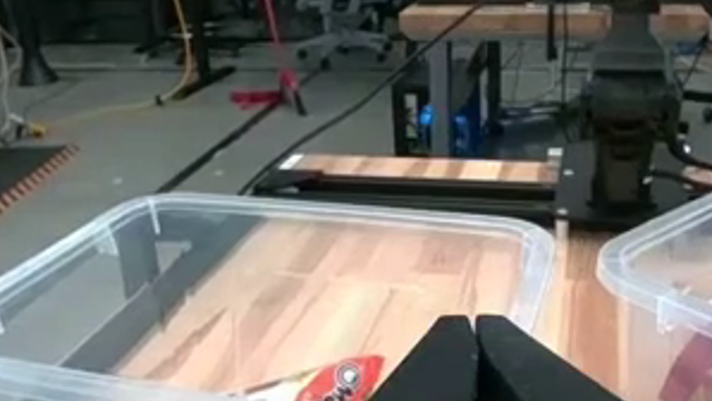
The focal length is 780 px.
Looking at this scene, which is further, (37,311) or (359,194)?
(359,194)

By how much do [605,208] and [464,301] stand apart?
0.33 meters

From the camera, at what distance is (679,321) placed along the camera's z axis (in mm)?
329

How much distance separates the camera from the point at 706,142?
3.13m

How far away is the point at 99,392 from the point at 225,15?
205.31 inches

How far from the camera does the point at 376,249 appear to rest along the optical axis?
17.71 inches

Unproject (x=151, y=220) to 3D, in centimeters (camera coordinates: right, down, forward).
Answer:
(-12.5, 1.3, 48.3)

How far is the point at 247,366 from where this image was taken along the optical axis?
1.783ft

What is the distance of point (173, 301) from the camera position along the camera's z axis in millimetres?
496

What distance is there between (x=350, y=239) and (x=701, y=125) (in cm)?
325.5

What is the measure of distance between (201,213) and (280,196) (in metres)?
0.39

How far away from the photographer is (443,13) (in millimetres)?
2187

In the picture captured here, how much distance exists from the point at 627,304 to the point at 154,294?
28.6 cm

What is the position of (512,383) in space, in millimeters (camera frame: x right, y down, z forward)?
(17, 20, 81)

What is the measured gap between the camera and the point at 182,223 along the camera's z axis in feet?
1.58

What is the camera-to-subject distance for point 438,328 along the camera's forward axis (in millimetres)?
99

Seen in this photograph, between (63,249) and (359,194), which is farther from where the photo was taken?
(359,194)

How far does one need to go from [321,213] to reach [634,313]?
186 mm

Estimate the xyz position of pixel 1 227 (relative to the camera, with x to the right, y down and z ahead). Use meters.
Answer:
(-1.387, 0.109, 3.091)

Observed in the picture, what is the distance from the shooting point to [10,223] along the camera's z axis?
3109 millimetres
